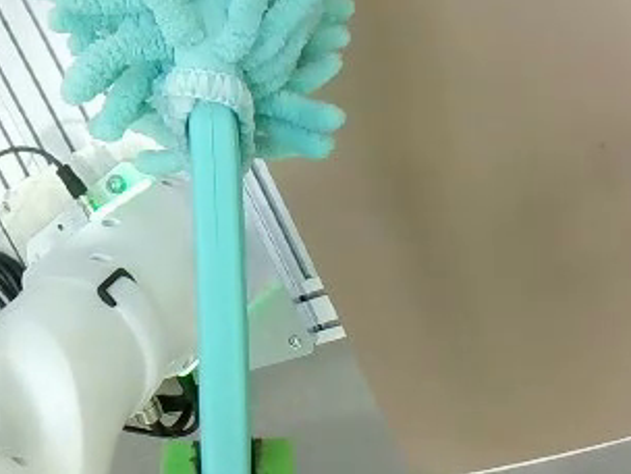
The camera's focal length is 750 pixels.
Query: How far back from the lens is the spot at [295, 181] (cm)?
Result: 43.6 cm
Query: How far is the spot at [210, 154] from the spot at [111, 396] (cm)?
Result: 32.7 cm
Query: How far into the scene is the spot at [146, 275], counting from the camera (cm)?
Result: 49.3 cm
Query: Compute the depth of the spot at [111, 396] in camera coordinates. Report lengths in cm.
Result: 42.8 cm
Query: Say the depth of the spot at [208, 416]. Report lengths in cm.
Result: 13.0 cm
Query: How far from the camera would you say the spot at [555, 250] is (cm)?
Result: 41.2 cm
